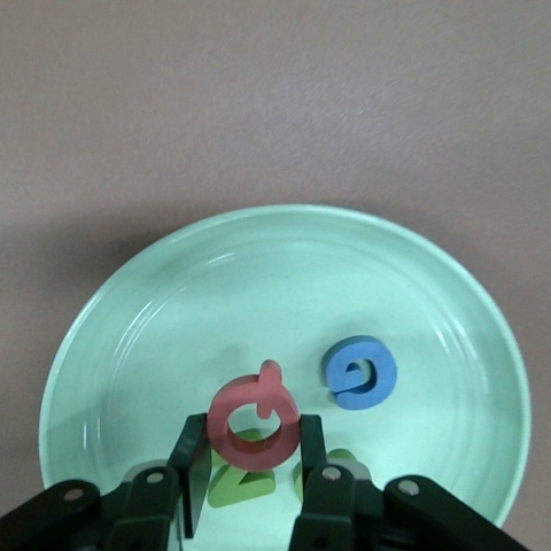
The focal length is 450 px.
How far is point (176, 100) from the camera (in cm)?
17.3
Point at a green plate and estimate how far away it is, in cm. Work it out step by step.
Position in the image: (246, 287)
Opposite edges: (65, 337), (525, 374)
Size in the image = sqrt((525 - 65)^2 + (374 - 337)^2) = 461 px
Physical size: about 17.7 cm
Depth = focal length * physical size / size in the image = 450 * 17.7 / 461 = 17.3 cm
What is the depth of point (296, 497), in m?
0.20
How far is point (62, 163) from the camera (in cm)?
17.4
